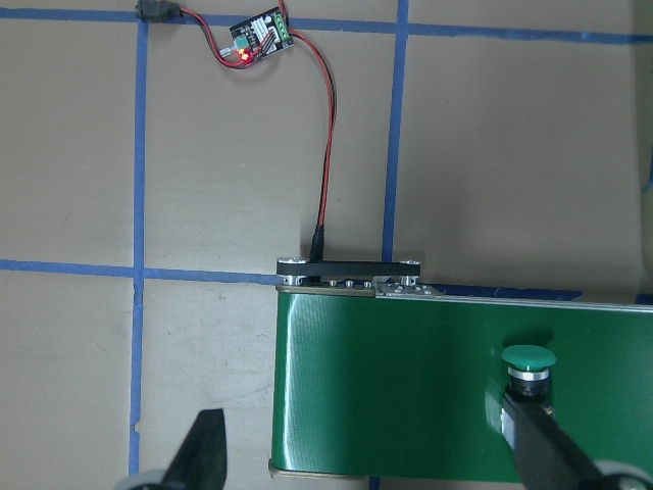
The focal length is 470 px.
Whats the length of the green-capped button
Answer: roughly 4.0 centimeters
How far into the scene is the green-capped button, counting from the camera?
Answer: roughly 36.6 centimeters
